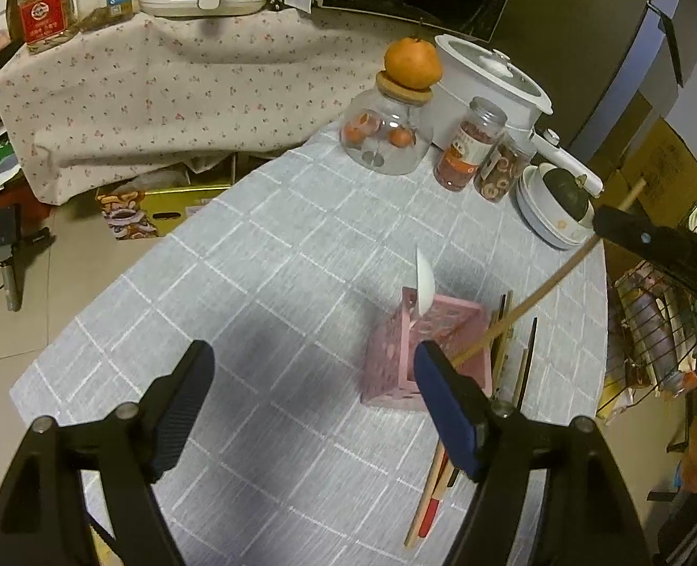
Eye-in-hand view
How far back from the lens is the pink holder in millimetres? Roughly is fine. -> ~227 millimeters.
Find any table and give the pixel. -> (275,269)
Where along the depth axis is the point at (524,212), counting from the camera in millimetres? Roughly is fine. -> ~485 millimeters.
